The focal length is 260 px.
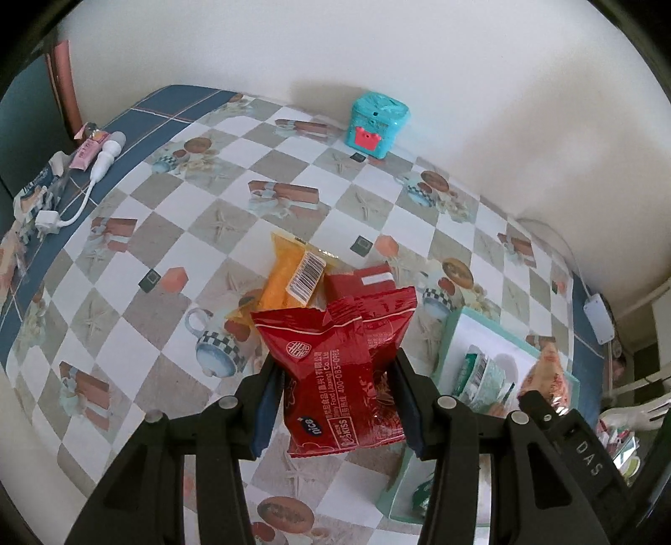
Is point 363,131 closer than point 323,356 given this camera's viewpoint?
No

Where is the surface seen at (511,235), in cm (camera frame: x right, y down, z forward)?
(31.2, -9.3, 37.0)

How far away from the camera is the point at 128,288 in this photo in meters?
0.215

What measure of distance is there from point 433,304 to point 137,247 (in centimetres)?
35.4

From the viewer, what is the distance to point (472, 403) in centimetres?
20.9

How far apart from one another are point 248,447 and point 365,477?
192 millimetres

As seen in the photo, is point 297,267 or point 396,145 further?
point 396,145

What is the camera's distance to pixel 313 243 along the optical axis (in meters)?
0.282

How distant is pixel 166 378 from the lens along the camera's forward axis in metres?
0.192

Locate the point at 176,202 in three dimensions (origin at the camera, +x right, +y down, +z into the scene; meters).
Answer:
(-0.199, -0.108, 0.269)

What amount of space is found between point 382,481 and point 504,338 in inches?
8.48

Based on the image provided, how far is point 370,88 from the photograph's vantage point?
331mm

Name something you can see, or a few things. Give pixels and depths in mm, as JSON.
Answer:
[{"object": "patterned oilcloth table", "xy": [294, 138], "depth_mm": 359}]

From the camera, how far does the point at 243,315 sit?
9.21 inches

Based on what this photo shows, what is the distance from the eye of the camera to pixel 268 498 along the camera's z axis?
0.166m

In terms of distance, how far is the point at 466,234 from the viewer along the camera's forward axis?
345 mm

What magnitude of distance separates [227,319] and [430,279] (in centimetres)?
23.0

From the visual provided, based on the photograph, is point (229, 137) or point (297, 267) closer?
point (297, 267)
